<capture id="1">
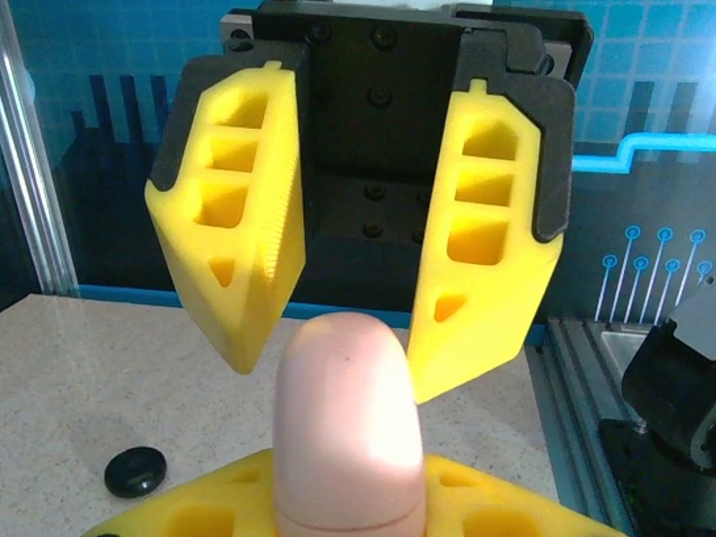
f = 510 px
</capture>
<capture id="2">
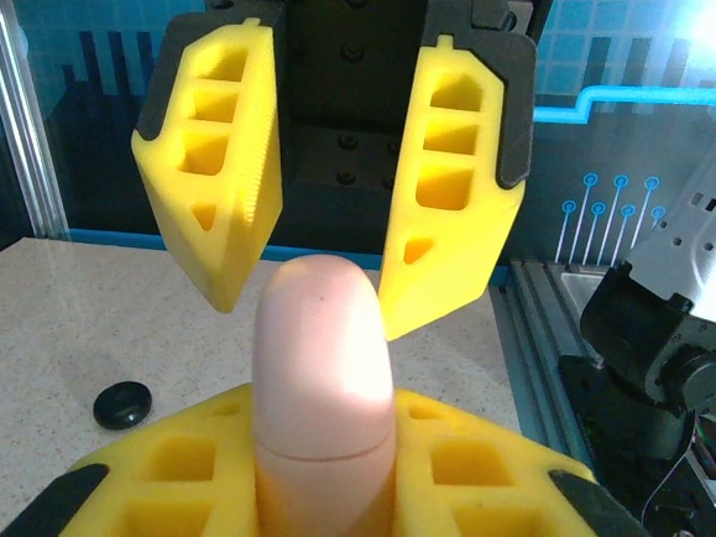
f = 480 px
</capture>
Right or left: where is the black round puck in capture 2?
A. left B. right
A

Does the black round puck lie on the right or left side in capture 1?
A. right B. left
B

